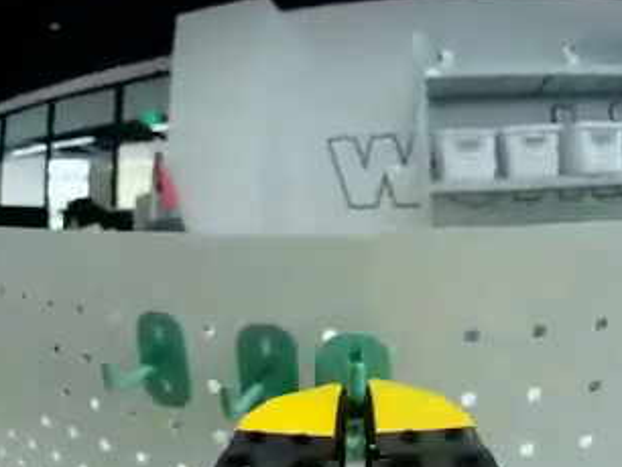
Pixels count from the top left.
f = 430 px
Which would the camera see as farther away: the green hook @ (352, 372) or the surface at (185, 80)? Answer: the surface at (185, 80)
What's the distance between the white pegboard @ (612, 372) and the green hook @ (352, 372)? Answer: 0.10 m
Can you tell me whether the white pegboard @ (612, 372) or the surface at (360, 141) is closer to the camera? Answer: the white pegboard @ (612, 372)
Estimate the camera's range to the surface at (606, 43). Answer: 2.12 m
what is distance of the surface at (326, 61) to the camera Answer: 2.70 m
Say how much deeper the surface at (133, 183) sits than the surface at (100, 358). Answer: 3.51 m
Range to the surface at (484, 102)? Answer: 2.35 m
